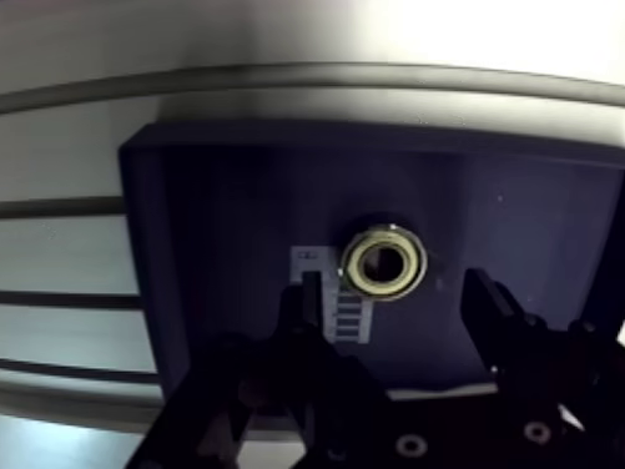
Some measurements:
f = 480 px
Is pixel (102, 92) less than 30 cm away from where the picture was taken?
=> yes
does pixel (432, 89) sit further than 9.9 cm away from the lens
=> yes
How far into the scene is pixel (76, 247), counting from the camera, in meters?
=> 0.200 m
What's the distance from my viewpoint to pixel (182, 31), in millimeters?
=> 158 mm
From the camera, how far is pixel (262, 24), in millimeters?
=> 158 mm
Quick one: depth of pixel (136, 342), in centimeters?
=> 22.5 cm
